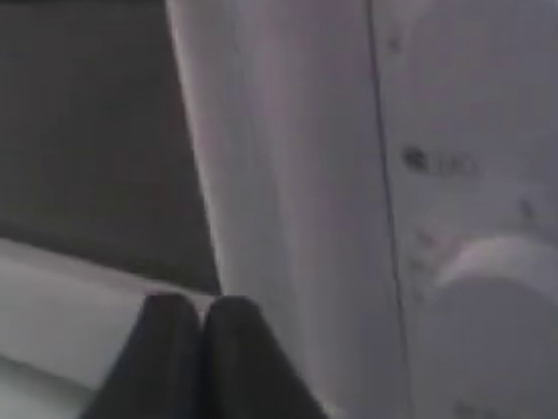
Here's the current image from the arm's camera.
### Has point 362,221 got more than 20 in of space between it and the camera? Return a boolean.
False

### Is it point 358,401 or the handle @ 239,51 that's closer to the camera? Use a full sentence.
Of point 358,401 and the handle @ 239,51, the one in front from the camera's view is the handle @ 239,51.

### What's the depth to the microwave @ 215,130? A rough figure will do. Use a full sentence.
The microwave @ 215,130 sits 26 cm from the camera.

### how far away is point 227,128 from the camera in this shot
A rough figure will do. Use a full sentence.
Along the camera's viewing axis, point 227,128 is 26 cm out.

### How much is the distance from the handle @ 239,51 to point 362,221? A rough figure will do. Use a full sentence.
The segment joining the handle @ 239,51 and point 362,221 has a length of 6 cm.

